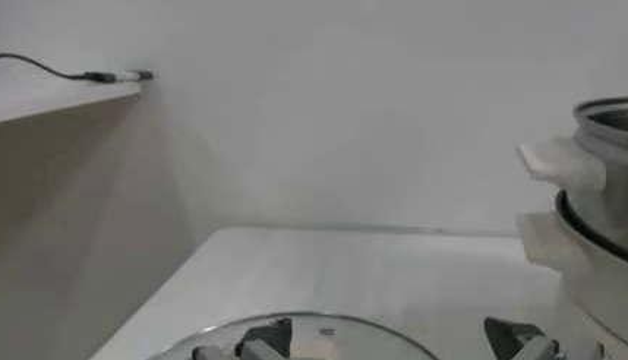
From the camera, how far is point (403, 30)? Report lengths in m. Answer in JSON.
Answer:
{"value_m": 0.617}
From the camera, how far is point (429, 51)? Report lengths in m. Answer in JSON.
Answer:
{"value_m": 0.617}
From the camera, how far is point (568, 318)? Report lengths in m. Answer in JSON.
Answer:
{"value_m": 0.338}
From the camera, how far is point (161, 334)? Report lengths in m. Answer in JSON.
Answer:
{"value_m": 0.479}
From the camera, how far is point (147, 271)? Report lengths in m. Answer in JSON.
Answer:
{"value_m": 0.813}
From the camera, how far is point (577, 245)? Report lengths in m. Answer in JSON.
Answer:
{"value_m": 0.304}
